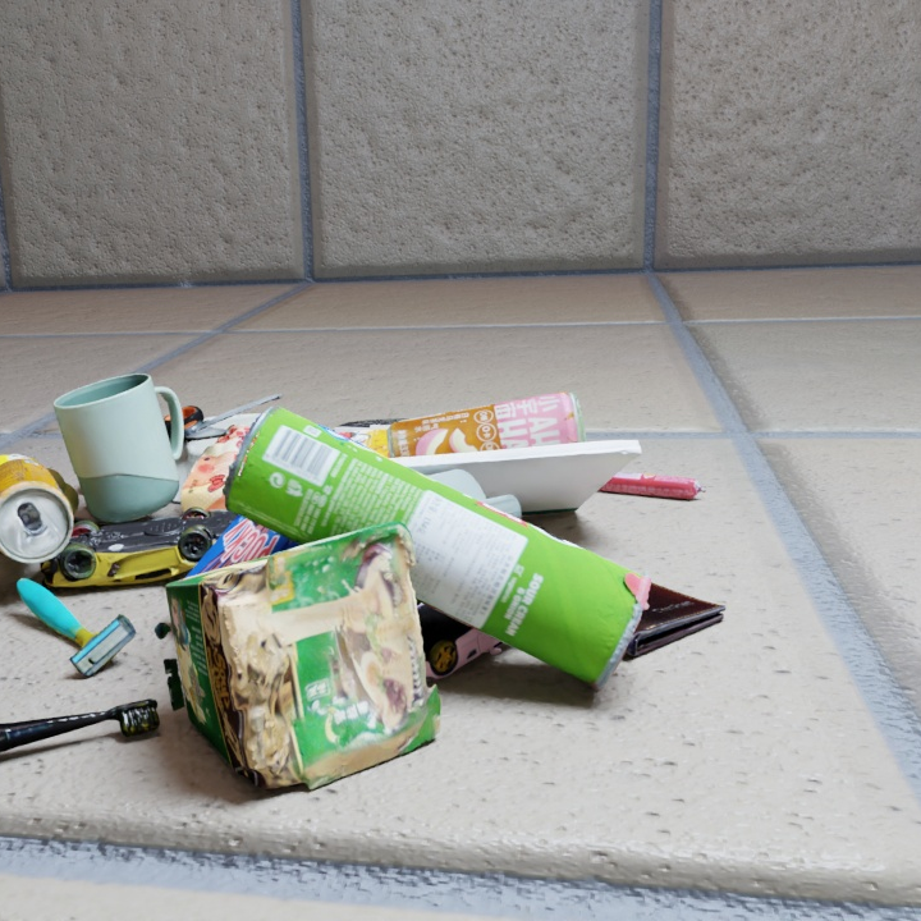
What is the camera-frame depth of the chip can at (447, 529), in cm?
66.5
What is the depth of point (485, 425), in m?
0.877
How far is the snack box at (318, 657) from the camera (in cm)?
61.7
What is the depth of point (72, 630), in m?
0.748
